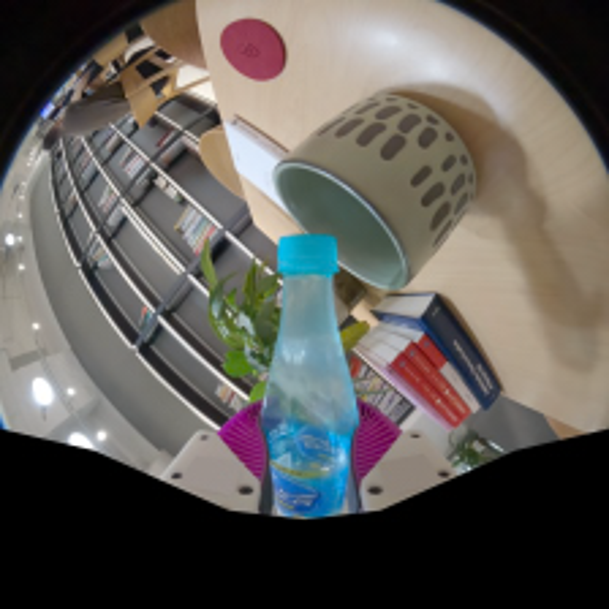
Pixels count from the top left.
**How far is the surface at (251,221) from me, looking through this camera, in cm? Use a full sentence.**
From where the picture was taken, the surface at (251,221) is about 190.1 cm away.

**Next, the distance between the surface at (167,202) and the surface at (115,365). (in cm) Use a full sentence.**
Going straight from the surface at (167,202) to the surface at (115,365) covers 173.0 cm.

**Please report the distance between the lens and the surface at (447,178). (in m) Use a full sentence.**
The surface at (447,178) has a depth from the camera of 0.093 m.

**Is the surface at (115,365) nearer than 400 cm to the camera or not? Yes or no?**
Yes.

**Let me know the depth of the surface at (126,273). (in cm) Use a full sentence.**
From where the picture was taken, the surface at (126,273) is about 153.9 cm away.

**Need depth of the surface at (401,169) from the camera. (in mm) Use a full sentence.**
From the lens, the surface at (401,169) is about 88 mm away.

